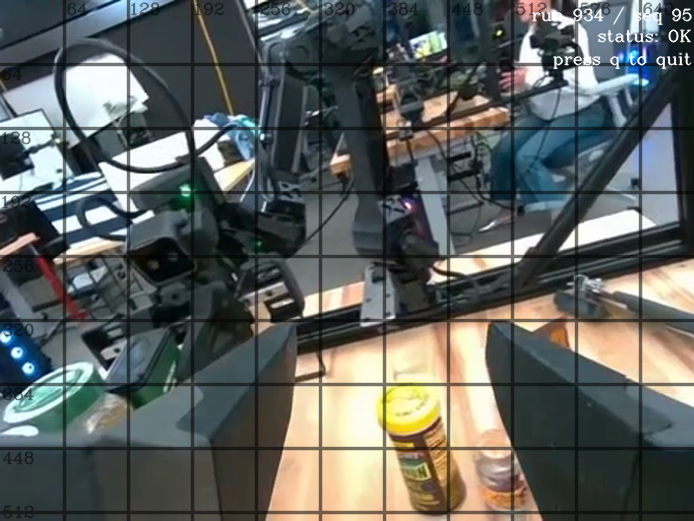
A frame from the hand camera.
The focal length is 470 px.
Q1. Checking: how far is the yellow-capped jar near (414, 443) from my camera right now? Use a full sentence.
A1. The distance from the camera to the yellow-capped jar near (414, 443) is 0.35m.

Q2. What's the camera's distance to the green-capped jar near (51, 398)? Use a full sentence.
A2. Judging by eye, the green-capped jar near (51, 398) is 0.23m from the camera.

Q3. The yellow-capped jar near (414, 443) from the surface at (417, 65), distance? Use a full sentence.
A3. Measured in 3D, the distance from the yellow-capped jar near (414, 443) to the surface at (417, 65) is 2.28m.

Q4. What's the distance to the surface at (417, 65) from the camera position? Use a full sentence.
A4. The distance between the lens and the surface at (417, 65) is 2.32m.

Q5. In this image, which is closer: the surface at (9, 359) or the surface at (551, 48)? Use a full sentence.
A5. Of the surface at (9, 359) and the surface at (551, 48), the one in front from the camera's view is the surface at (551, 48).

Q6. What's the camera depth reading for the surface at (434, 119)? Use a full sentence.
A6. The z-distance from the camera to the surface at (434, 119) is 2.11m.

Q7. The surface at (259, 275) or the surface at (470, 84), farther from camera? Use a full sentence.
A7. Ranking the surface at (259, 275) and the surface at (470, 84) by depth, the farther comes out as the surface at (470, 84).

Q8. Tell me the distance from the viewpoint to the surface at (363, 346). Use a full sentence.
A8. The z-distance from the camera to the surface at (363, 346) is 0.65m.

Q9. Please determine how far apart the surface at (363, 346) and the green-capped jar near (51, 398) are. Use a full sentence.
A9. The 3D distance between the surface at (363, 346) and the green-capped jar near (51, 398) comes to 0.46m.

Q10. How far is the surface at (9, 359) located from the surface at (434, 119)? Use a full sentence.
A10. The surface at (434, 119) lies at a distance from the surface at (9, 359) of about 2.99m.

